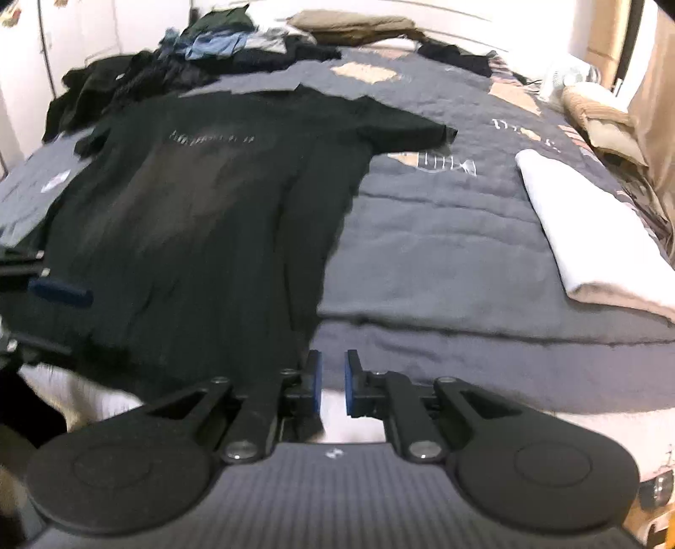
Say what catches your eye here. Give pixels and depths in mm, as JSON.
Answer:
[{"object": "quilt", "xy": [443, 254], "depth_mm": 311}, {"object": "folded white cloth", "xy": [591, 237], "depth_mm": 307}, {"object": "T-shirt", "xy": [211, 211], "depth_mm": 329}]

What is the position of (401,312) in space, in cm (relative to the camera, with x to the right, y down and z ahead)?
(6.0, 2.5, 27.3)

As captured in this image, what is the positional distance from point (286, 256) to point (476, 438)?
25.6cm

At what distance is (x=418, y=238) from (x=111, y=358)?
33.0 centimetres

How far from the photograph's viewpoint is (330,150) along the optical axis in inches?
16.86

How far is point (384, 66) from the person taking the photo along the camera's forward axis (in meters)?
0.934

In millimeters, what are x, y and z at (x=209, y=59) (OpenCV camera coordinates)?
(-410, -741, 780)

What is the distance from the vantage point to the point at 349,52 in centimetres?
109.9

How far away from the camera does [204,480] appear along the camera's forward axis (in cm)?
4.4

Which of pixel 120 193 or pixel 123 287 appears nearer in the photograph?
pixel 123 287

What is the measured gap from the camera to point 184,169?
39.3 centimetres

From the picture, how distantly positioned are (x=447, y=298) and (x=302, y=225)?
16.3 centimetres

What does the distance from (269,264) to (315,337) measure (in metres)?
0.080

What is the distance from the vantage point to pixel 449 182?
399 mm

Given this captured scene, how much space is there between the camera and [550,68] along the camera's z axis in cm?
110.3

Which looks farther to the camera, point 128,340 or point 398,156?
point 398,156

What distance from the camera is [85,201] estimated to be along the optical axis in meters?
0.343
